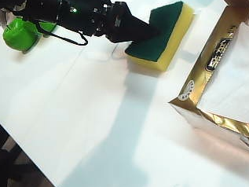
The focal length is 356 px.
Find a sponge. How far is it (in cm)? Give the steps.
Position in the image: (162, 34)
Endpoints: (142, 65), (184, 2)
Size in pixels = sqrt((184 - 142)^2 + (65 - 2)^2) = 76 px
True size: about 11.0 cm
Distance = focal length * true size / size in pixels = 356 * 11.0 / 76 = 51.5 cm
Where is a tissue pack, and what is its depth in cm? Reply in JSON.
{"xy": [248, 82], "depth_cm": 32.3}
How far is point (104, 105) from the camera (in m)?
0.561
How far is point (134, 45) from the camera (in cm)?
54.9
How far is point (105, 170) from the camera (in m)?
0.478
